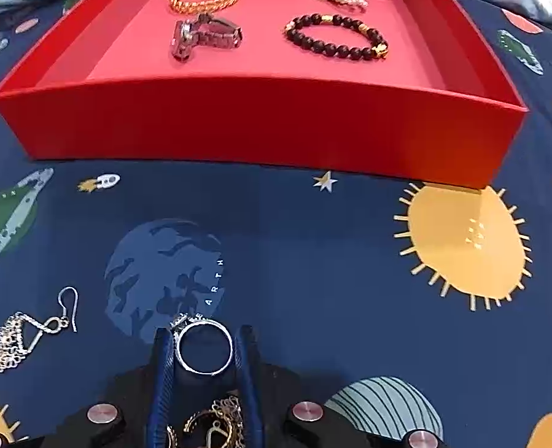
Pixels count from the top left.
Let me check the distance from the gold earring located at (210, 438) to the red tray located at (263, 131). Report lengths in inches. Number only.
4.6
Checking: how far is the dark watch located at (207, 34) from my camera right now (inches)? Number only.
9.1
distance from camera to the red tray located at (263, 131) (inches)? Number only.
6.0
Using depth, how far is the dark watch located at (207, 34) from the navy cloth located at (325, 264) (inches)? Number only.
6.9
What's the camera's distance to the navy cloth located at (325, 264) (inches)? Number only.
5.8
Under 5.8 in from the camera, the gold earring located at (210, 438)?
yes
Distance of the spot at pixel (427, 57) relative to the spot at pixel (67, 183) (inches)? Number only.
9.3
